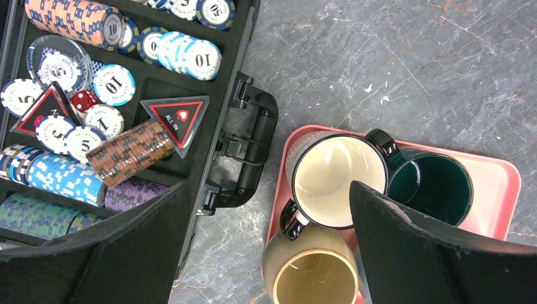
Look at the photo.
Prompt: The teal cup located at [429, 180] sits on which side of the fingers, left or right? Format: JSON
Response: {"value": "right"}

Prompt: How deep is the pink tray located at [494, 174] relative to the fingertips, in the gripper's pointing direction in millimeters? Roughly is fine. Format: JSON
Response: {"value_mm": 119}

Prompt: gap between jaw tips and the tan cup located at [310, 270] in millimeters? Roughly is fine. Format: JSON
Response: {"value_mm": 234}

